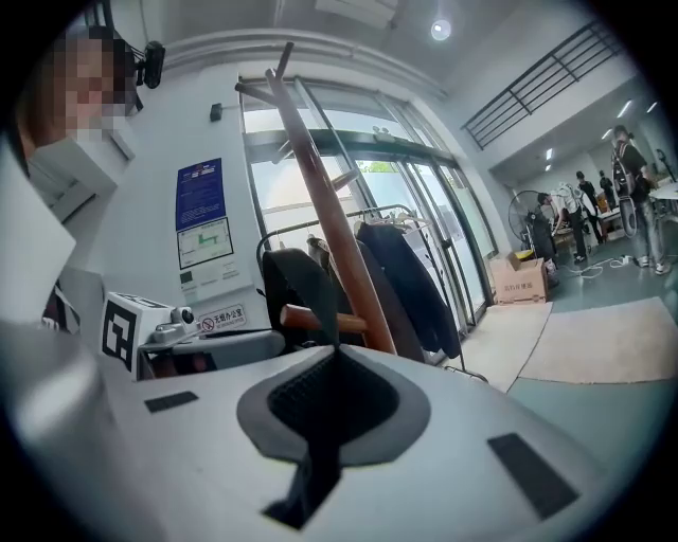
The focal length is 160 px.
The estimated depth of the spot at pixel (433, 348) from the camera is 65.0cm.
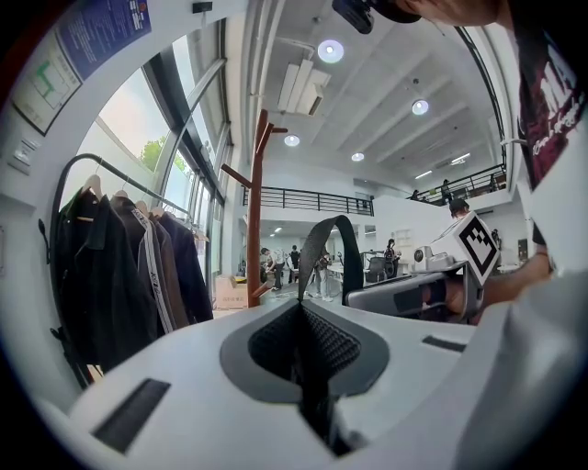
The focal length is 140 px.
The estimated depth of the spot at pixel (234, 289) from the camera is 249.7cm.
